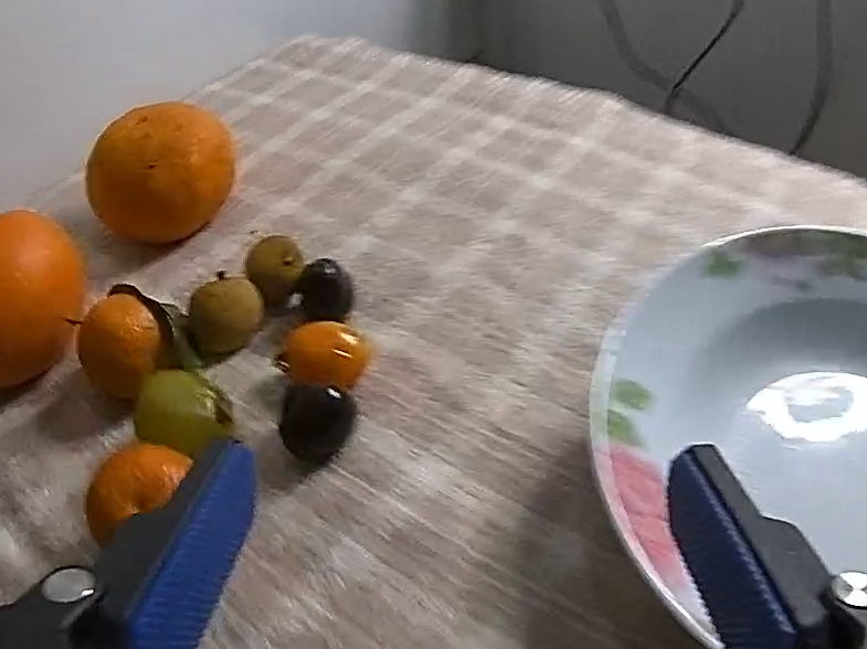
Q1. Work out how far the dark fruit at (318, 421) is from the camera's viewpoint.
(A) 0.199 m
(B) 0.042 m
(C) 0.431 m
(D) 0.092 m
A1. (A)

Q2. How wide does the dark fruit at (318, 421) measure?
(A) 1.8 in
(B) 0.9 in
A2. (B)

